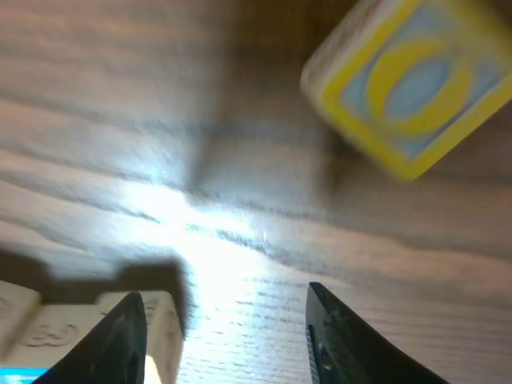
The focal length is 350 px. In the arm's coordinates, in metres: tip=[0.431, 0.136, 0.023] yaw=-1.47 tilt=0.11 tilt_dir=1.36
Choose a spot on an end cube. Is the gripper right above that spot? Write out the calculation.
End cube: pixel (169, 319)
Spot straight below the gripper: (225, 251)
Error right in the picture ≈ -0.021 m
Error up in the picture ≈ -0.027 m
Picture right, in the arm's axes = (cos(yaw), sin(yaw)) = (cos(-1.47), sin(-1.47)) = (0.101, -0.995)
Picture up, in the arm's axes = (-sin(yaw), cos(yaw)) = (0.995, 0.101)
Move = error right × picture right + error up × picture up = -0.021 × (0.101, -0.995) + (-0.027) × (0.995, 0.101) = (-0.029, 0.018) m
Goal = tip + move = (0.431, 0.136) + (-0.029, 0.018) = (0.402, 0.154) m
Length of the move = √((-0.029)² + 0.018²) = 0.034 m
Lined up (within 0.02 m)? 0.034 ≥ 0.02, so no
